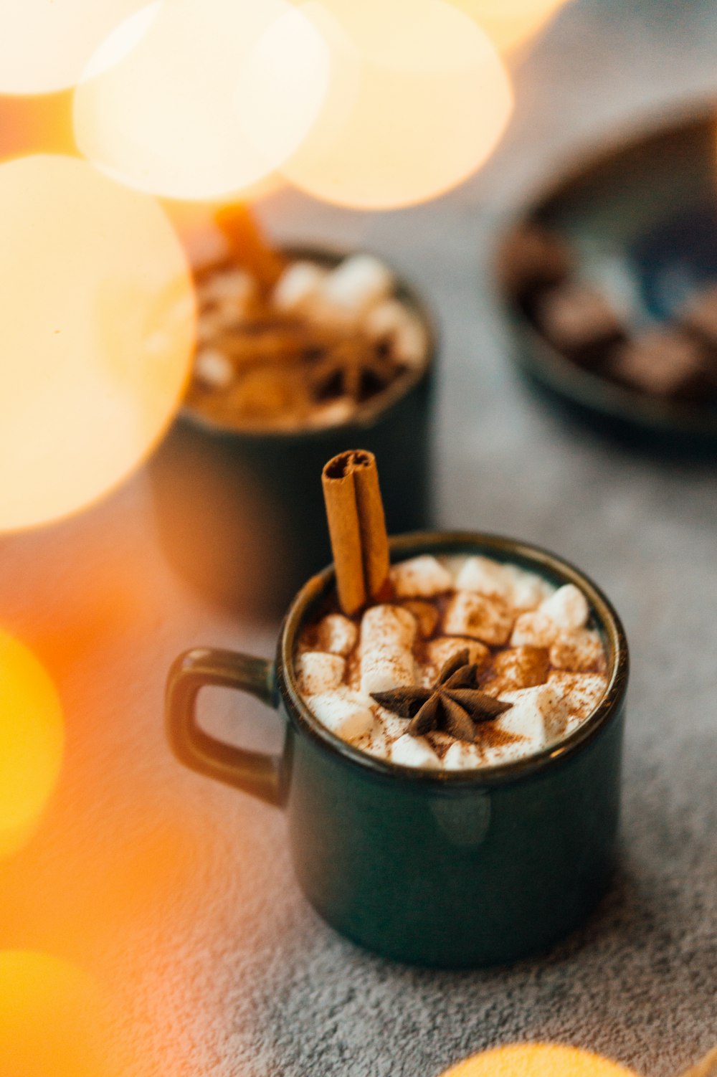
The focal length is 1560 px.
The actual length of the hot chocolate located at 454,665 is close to 3 inches.
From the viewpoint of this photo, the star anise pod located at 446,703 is 14 inches away.
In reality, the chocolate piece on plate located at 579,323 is 1 inch wide.
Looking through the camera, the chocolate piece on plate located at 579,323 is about 23 inches away.
